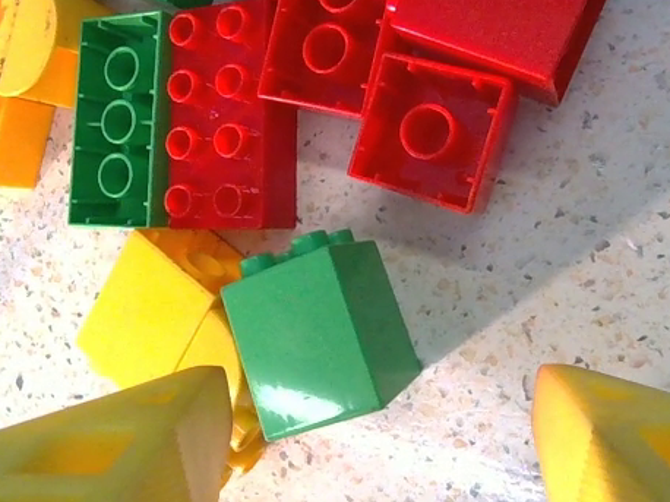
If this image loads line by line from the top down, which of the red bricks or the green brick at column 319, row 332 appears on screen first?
the red bricks
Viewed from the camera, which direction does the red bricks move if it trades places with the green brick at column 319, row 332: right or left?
left
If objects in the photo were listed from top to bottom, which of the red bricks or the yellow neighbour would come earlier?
the red bricks
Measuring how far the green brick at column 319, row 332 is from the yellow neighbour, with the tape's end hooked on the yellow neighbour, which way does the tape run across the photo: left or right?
right
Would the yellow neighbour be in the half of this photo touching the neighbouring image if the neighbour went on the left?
yes
